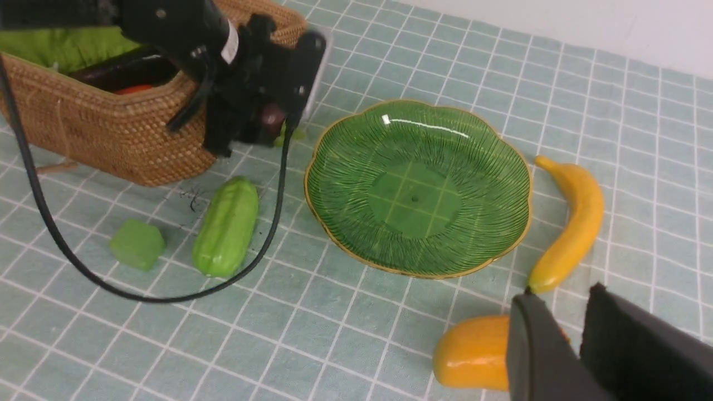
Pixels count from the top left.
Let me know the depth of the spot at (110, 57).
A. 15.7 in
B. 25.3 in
B
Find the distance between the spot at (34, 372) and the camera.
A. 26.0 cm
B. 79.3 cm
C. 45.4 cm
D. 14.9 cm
C
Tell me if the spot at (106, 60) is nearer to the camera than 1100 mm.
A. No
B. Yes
B
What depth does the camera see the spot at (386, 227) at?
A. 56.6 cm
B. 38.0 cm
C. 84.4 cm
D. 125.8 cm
A
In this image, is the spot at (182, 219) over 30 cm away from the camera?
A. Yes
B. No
A
